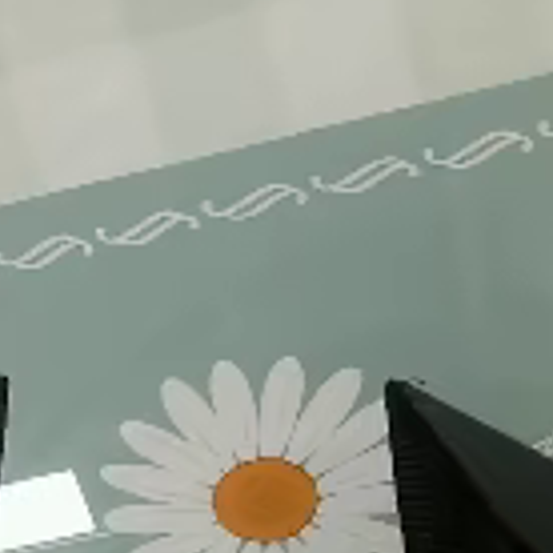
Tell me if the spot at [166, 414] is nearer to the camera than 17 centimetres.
No.
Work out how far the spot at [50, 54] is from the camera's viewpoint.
About 27.9 centimetres.
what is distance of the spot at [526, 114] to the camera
About 29.7 centimetres.
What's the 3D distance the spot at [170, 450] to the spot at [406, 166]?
About 12.9 centimetres.
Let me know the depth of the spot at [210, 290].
About 31.4 centimetres.
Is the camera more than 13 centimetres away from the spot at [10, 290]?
Yes.
